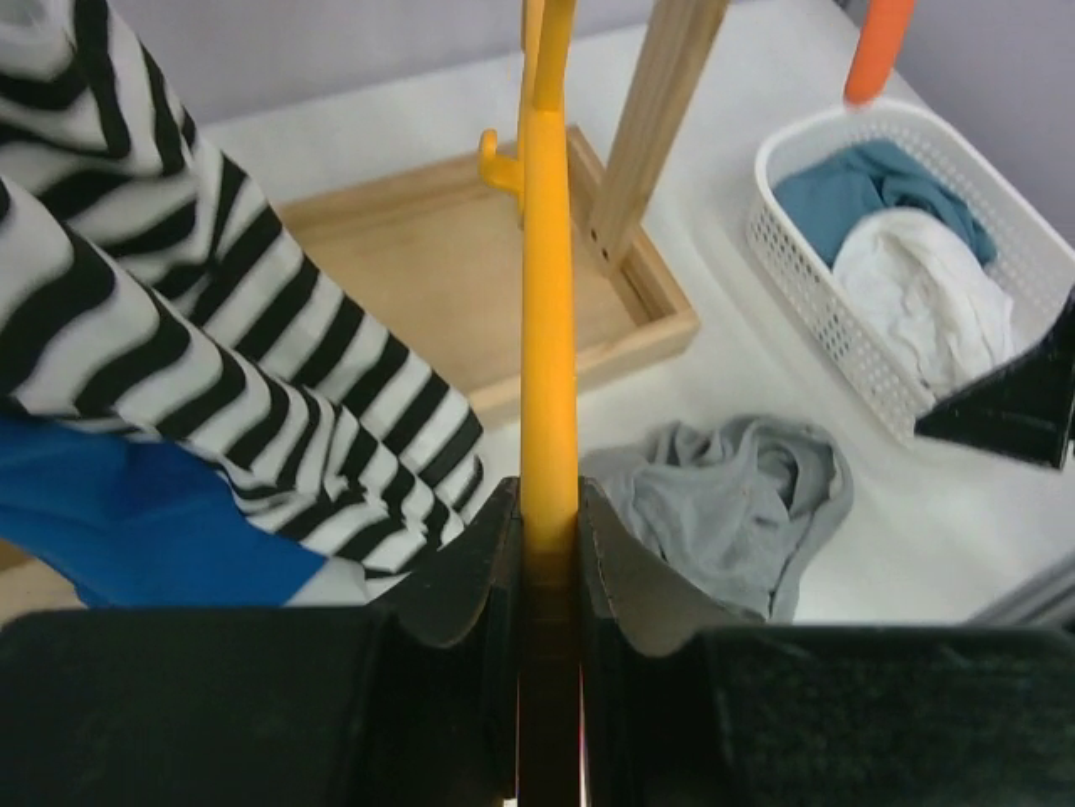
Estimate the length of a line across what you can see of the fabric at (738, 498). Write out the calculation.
Real span ≈ 16.6 cm
Edges: (638, 444), (823, 544)
Span in the image = √((823 − 638)² + (544 − 444)²) = 210 px
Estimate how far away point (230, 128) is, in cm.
63.5
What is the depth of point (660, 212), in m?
0.660
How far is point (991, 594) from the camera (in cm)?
53.8
